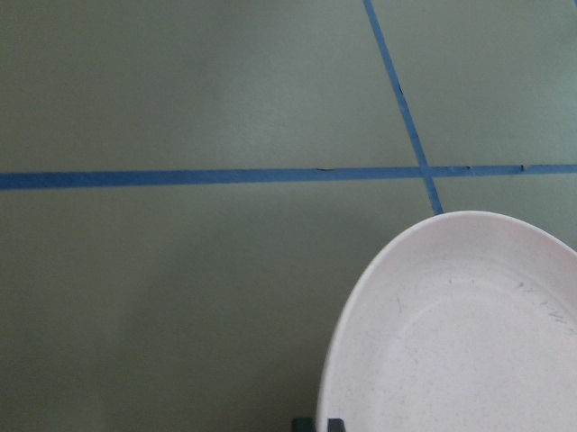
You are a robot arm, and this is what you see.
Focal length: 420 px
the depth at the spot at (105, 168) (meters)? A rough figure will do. 0.24 meters
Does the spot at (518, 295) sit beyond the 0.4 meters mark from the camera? No
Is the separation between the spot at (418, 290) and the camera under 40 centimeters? Yes
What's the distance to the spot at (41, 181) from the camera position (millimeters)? 227 millimeters
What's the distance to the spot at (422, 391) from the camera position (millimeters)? 212 millimeters
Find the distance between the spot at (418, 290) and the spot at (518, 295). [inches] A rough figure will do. 3 inches
